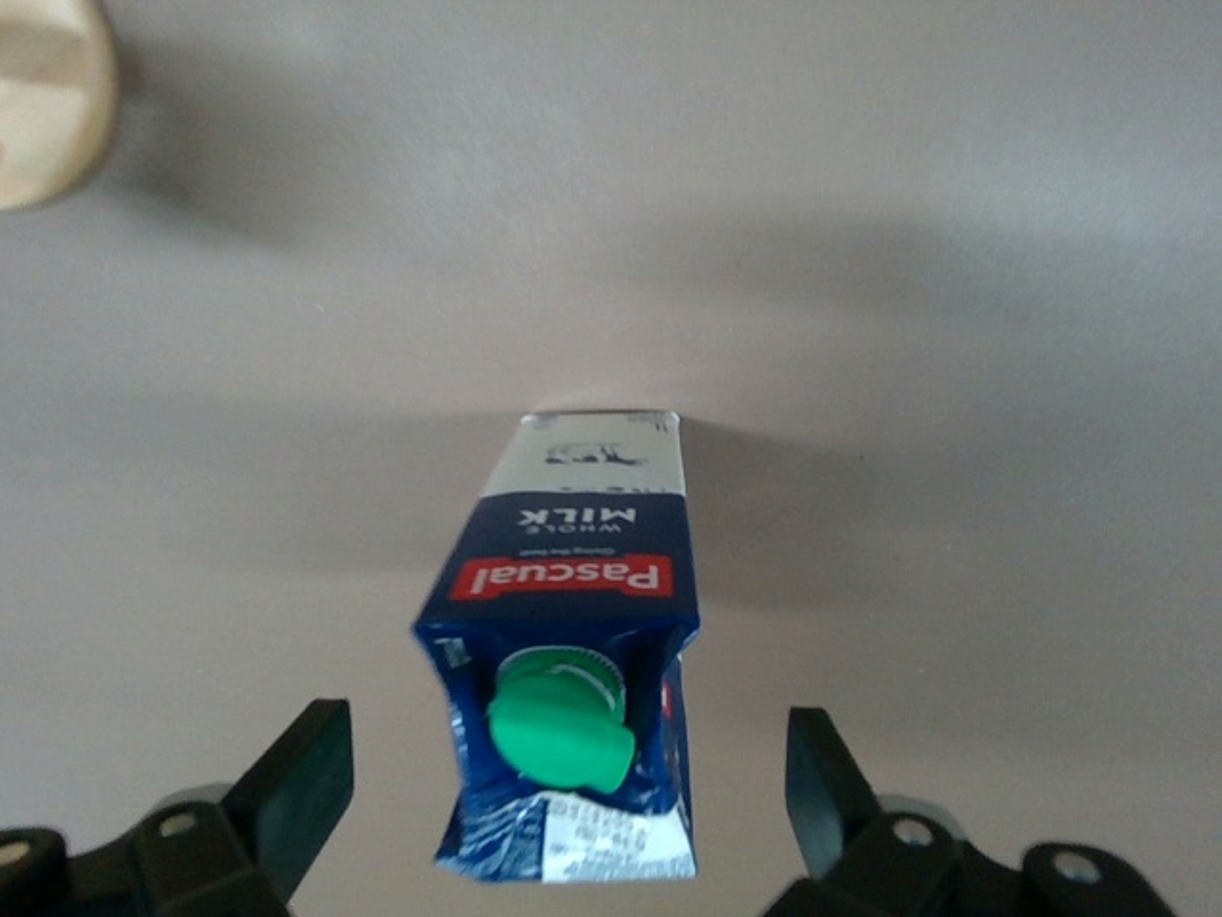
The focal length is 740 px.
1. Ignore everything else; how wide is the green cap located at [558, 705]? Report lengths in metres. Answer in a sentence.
The width of the green cap located at [558, 705] is 0.031 metres.
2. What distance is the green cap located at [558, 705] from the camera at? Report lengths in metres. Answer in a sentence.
In camera coordinates, the green cap located at [558, 705] has a depth of 0.170 metres.
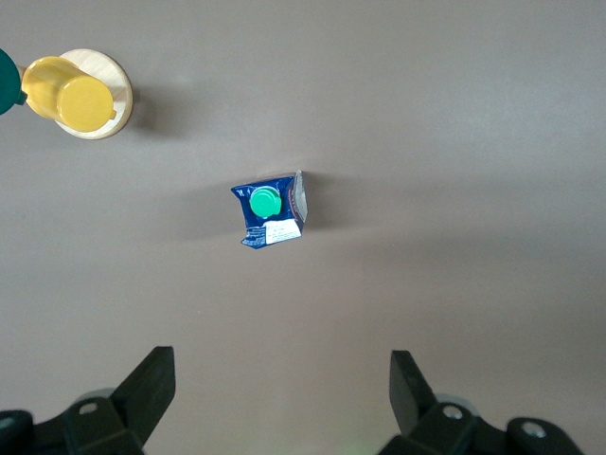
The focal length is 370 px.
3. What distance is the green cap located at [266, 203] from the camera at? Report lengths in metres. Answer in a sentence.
In camera coordinates, the green cap located at [266, 203] has a depth of 0.392 metres.
